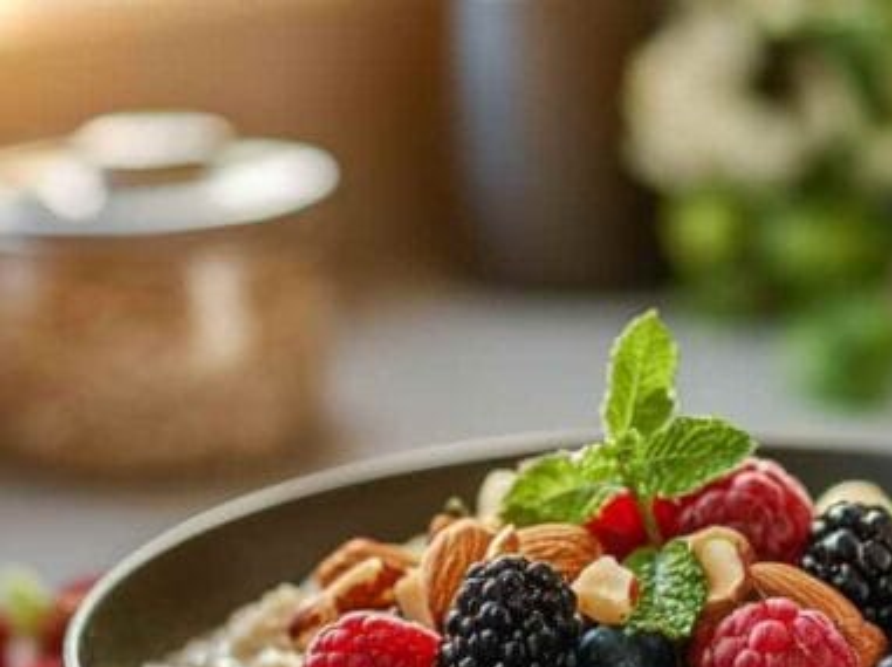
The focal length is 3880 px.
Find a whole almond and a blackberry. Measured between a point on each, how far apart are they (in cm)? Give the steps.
Whole almond: pixel (822, 602), depth ≈ 55.2 cm
Blackberry: pixel (511, 635), depth ≈ 53.6 cm
Gap across the image ≈ 4.4 cm
Depth gap = 55.2 - 53.6 = 1.6 cm
Total distance = sqrt(gap across the image^2 + depth gap^2) = sqrt(4.4^2 + 1.6^2) = 4.7 cm
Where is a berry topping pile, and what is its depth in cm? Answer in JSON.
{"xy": [656, 609], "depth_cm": 54.3}
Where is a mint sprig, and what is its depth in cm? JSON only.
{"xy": [630, 443], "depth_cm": 56.6}
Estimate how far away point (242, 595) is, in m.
0.617
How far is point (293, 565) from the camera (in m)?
0.624
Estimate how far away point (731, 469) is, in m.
0.562
